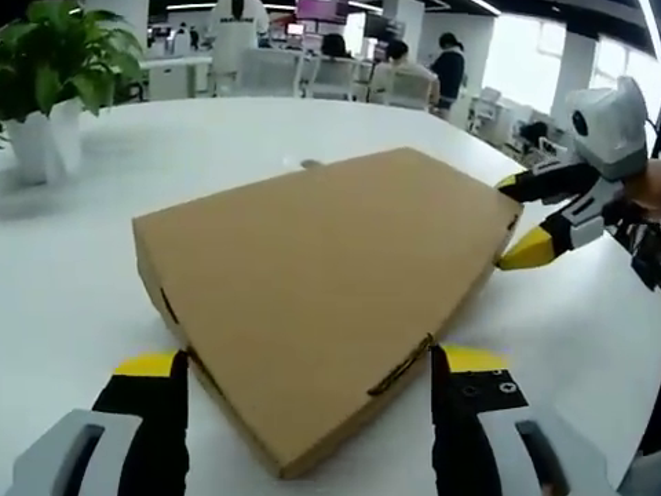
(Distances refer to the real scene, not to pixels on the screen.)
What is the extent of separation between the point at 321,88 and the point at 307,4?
3.770ft

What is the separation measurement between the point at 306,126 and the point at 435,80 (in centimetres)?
244.9

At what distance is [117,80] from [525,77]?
5.725 m

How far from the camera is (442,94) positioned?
9.385 ft

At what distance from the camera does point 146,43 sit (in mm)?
3375

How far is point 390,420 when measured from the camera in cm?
16.7

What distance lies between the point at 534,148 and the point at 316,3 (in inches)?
138.76

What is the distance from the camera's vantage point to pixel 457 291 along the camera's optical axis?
13.8cm

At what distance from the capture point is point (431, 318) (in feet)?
0.399

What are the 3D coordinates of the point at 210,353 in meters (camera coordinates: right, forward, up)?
(-0.042, 0.094, -0.039)

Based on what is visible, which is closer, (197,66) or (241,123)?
(241,123)

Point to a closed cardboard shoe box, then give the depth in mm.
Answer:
(327,290), 126 mm

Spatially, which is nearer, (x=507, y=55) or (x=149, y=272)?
(x=149, y=272)

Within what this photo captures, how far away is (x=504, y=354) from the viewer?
8.48 inches

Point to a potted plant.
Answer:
(43,76)

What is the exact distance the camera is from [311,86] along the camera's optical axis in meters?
2.360

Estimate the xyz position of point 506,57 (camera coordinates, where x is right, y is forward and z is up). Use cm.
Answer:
(340.6, 384.0, 340.5)

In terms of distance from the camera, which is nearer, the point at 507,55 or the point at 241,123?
the point at 241,123

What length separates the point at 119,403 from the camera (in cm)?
6.1
